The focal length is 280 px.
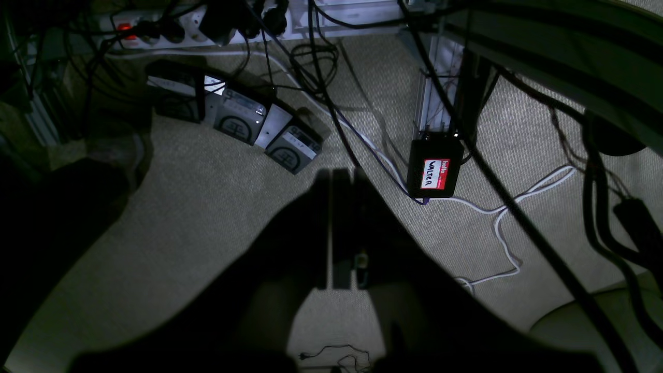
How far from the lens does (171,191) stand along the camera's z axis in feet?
2.482

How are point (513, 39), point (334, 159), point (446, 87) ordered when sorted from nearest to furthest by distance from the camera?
point (513, 39) → point (446, 87) → point (334, 159)

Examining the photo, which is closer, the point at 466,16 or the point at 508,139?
the point at 466,16

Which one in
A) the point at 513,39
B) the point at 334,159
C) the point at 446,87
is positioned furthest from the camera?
the point at 334,159

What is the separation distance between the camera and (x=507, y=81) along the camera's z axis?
23.82 inches

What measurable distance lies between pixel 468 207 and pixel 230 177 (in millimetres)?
639

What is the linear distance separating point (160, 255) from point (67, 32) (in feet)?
2.178

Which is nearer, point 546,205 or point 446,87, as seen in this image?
point 446,87

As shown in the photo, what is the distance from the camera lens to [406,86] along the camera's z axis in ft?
1.871

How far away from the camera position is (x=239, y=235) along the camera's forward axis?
831mm

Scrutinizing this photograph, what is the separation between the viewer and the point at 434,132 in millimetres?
561

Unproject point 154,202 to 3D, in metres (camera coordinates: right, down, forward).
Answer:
(-0.511, 0.037, 0.781)

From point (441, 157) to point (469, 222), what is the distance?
32.1 cm

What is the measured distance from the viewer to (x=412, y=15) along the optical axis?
434 millimetres

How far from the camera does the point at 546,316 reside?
1008 millimetres

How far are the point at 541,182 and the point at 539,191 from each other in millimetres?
37

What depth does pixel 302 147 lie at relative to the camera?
0.624 meters

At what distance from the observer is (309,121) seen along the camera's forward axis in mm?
634

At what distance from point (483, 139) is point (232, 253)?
774 mm

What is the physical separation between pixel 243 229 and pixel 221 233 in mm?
74

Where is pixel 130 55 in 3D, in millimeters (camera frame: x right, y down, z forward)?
(-384, -250, 518)

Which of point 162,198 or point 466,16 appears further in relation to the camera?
point 162,198

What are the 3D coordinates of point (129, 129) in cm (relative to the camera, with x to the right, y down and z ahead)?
(-46.6, -13.5, 62.6)
